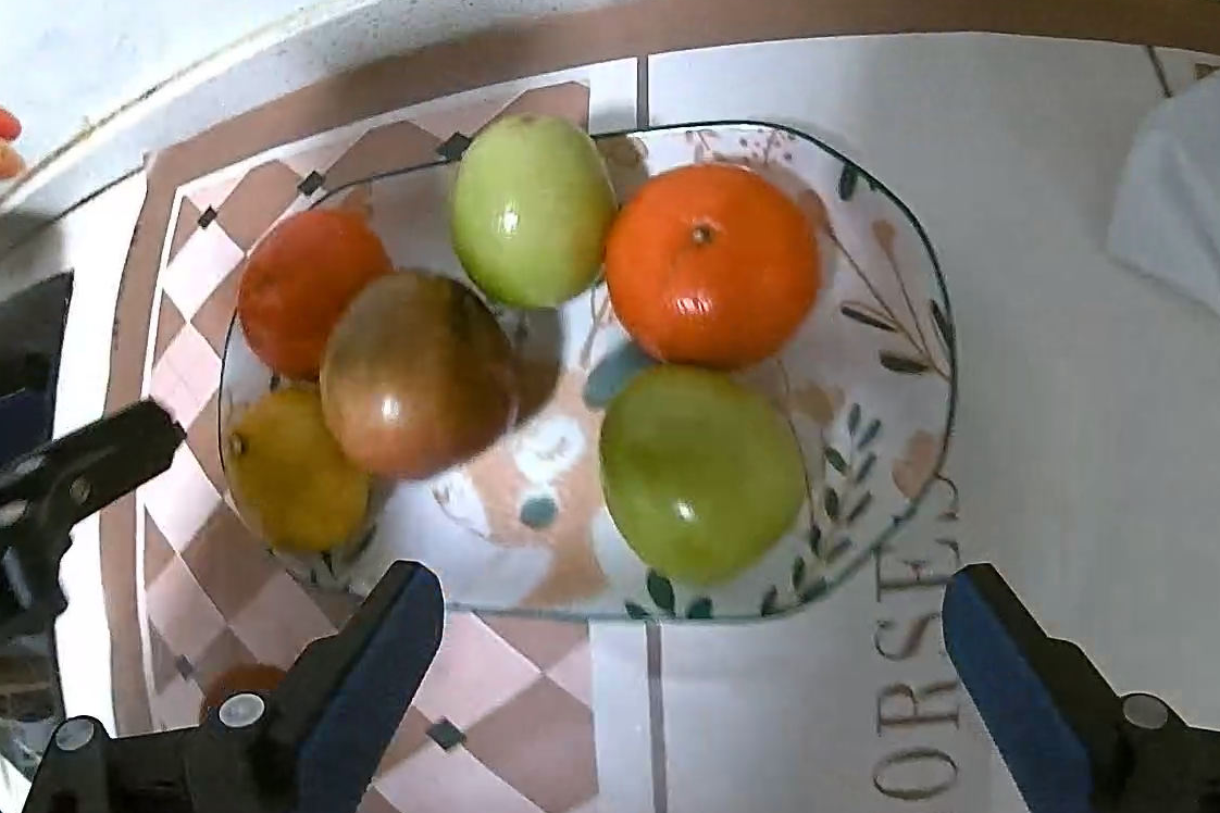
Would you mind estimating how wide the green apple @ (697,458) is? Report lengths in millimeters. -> 56 millimeters
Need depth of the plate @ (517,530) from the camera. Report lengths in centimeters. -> 22.1 centimeters
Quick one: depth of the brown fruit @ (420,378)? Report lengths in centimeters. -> 17.9 centimeters
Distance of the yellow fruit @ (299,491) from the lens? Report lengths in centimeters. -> 18.7 centimeters
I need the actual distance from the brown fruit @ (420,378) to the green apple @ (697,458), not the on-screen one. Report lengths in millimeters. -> 81 millimeters
